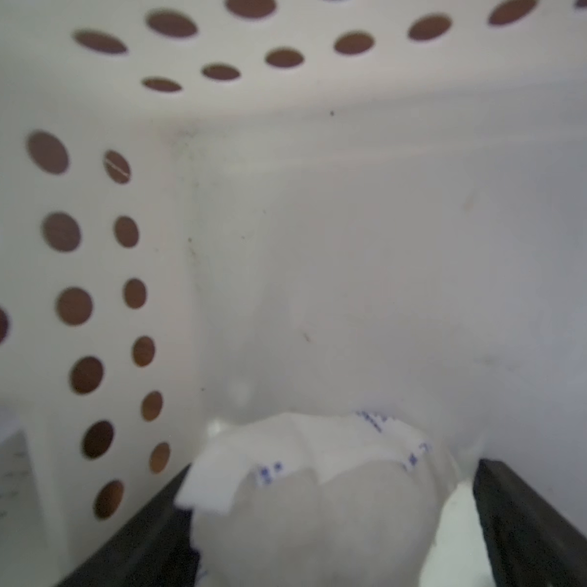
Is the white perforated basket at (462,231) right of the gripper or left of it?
Right.
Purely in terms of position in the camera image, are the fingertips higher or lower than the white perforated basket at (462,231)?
Lower.
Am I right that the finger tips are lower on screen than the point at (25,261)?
Yes.
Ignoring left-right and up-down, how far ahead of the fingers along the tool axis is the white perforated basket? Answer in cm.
2.6 centimeters.
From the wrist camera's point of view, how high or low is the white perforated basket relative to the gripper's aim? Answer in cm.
Up 6.2 centimeters.
